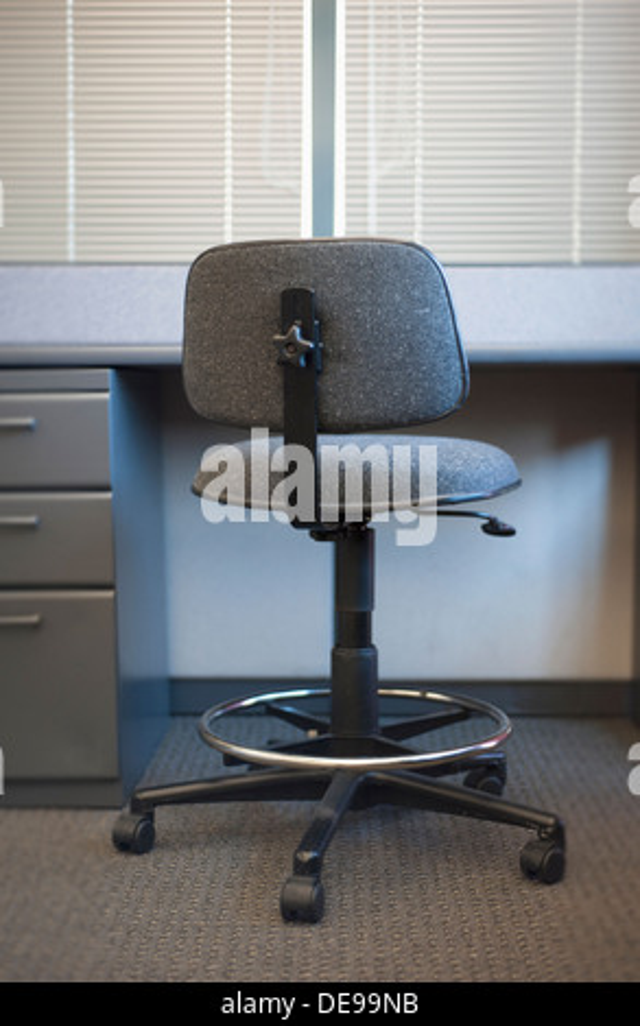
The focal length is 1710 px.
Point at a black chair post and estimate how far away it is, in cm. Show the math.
Position in the image: (354, 636)
Edges: (352, 736), (354, 525)
Size in pixels = sqrt((354 - 352)^2 + (736 - 525)^2) = 211 px
True size ≈ 33.0 cm
Distance from the camera = focal length * true size / size in pixels = 1710 * 33.0 / 211 = 267.4 cm
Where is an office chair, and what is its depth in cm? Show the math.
Position in the image: (330, 396)
Edges: (317, 245), (317, 920)
Size in pixels = 920 - 245 = 675 px
True size ≈ 95.9 cm
Distance from the camera = focal length * true size / size in pixels = 1710 * 95.9 / 675 = 242.9 cm
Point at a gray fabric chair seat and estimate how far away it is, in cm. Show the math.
Position in the image: (354, 466)
Edges: (197, 474), (516, 470)
Size in pixels = sqrt((516 - 197)^2 + (474 - 470)^2) = 319 px
True size ≈ 46.0 cm
Distance from the camera = focal length * true size / size in pixels = 1710 * 46.0 / 319 = 246.6 cm
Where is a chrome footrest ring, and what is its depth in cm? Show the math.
Position in the image: (352, 760)
Edges: (199, 732), (510, 732)
Size in pixels = 510 - 199 = 311 px
True size ≈ 45.2 cm
Distance from the camera = focal length * true size / size in pixels = 1710 * 45.2 / 311 = 248.5 cm
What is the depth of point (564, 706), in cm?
346.6
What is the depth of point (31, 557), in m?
2.87
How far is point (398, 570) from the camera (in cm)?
344.5
